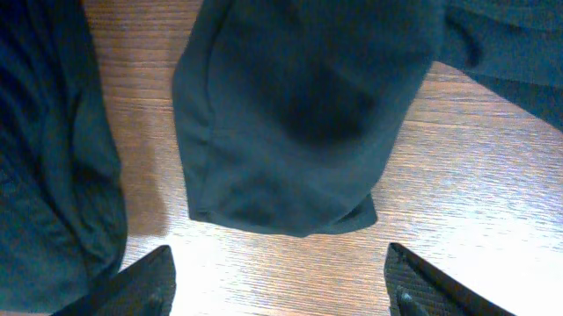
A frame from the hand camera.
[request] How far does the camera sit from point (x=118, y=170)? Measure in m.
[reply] 0.199 m
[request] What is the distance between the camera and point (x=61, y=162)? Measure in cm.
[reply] 17.0 cm
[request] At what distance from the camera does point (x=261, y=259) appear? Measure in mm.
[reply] 199 mm
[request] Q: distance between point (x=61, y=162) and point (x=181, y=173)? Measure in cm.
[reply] 6.9 cm
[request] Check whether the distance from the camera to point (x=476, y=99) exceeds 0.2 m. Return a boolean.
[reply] False
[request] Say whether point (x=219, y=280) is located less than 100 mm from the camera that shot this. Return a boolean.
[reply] False
